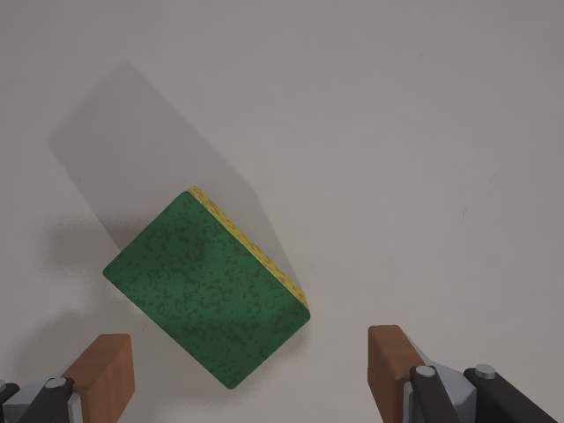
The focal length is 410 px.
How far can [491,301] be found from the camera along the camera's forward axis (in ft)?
0.806

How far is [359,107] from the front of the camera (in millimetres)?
224

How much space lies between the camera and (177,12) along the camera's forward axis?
212 mm

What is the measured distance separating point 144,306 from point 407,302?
0.491 feet

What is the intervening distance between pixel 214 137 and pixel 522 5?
0.181 metres

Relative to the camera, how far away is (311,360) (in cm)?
24.7

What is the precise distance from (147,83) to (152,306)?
0.385 feet

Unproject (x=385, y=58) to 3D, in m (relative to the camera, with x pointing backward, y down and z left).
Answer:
(-0.221, -0.083, -0.056)

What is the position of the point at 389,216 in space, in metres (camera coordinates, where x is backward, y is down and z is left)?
(-0.235, 0.003, -0.062)

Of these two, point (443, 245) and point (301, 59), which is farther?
point (443, 245)

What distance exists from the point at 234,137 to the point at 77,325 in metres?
0.143

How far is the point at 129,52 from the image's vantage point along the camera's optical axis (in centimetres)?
21.5

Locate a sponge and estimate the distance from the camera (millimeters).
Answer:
(210, 287), 203 millimeters

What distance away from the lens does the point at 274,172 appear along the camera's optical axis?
0.228 m

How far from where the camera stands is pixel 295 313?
0.680 feet

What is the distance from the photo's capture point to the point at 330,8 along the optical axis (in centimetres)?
21.5
